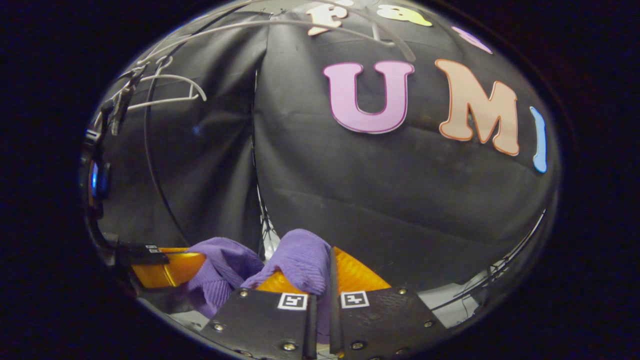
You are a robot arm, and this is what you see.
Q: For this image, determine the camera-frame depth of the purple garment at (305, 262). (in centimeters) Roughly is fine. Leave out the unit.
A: 11
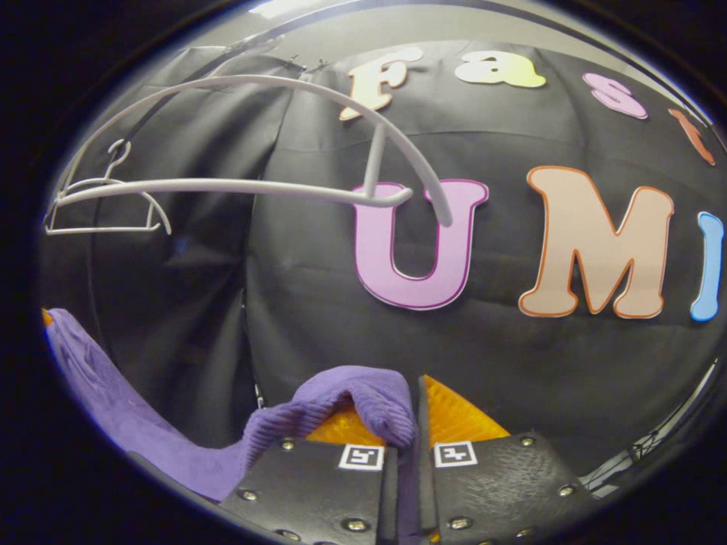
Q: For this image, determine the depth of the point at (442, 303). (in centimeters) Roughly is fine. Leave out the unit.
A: 44
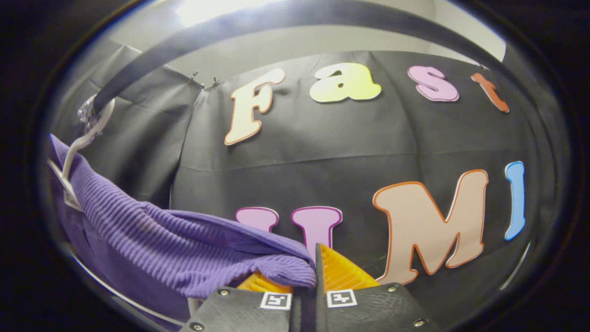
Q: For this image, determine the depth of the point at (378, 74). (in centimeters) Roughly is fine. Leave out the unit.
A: 51
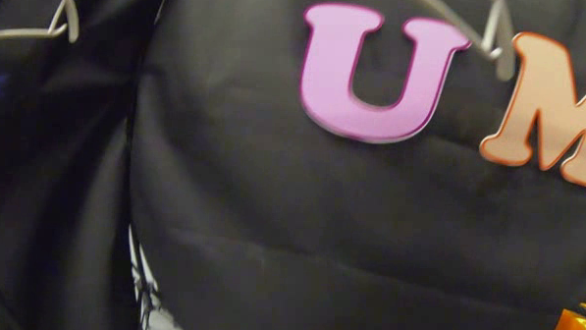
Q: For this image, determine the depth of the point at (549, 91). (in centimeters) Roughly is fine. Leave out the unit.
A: 40
